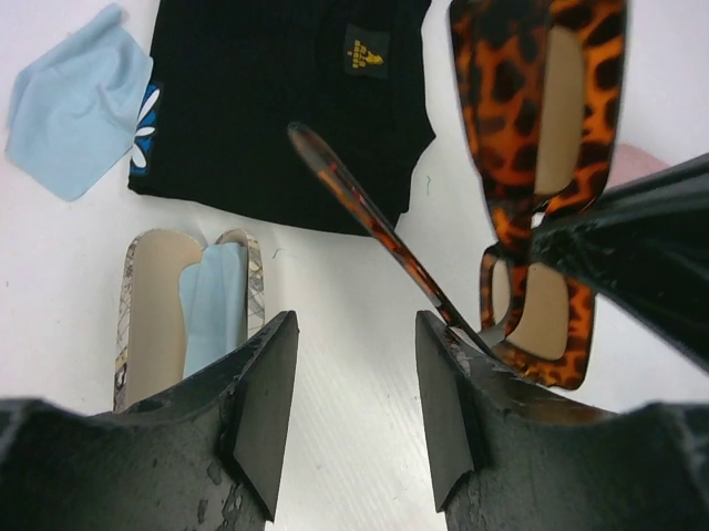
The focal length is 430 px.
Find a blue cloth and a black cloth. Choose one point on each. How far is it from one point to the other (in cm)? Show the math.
Blue cloth: pixel (74, 104), depth: about 33.1 cm
Black cloth: pixel (245, 69), depth: about 33.3 cm
Difference across the image: about 13.5 cm
Depth difference = 33.3 - 33.1 = 0.2 cm
Total distance = sqrt(difference across the image^2 + depth difference^2) = sqrt(13.5^2 + 0.2^2) = 13.5 cm
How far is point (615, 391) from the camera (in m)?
0.341
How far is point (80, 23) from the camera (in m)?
0.348
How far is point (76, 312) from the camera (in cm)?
30.7
